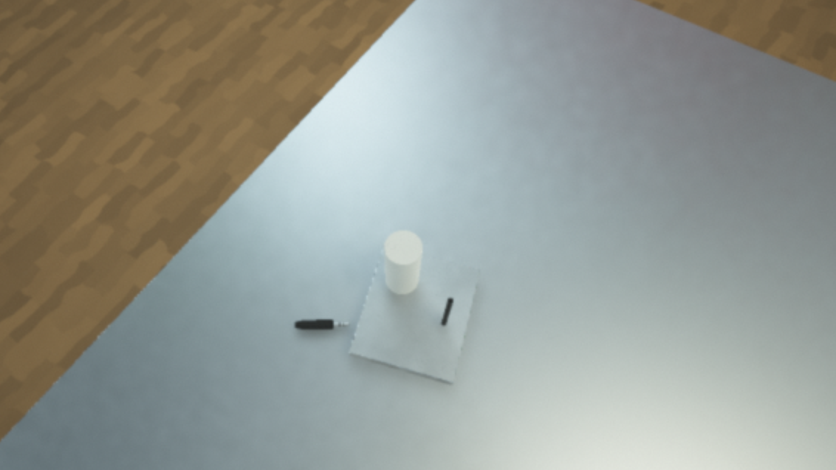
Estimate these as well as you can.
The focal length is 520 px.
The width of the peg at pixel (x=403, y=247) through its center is 29 millimeters.
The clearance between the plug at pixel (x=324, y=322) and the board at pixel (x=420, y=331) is 8 millimeters.
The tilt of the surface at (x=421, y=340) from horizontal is 0 deg.
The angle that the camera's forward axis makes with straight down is 28 deg.
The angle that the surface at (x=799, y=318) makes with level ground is 0 deg.
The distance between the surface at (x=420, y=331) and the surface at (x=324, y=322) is 81 millimeters.
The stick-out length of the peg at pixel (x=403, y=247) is 61 millimeters.
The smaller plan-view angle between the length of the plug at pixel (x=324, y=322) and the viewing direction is 83 deg.
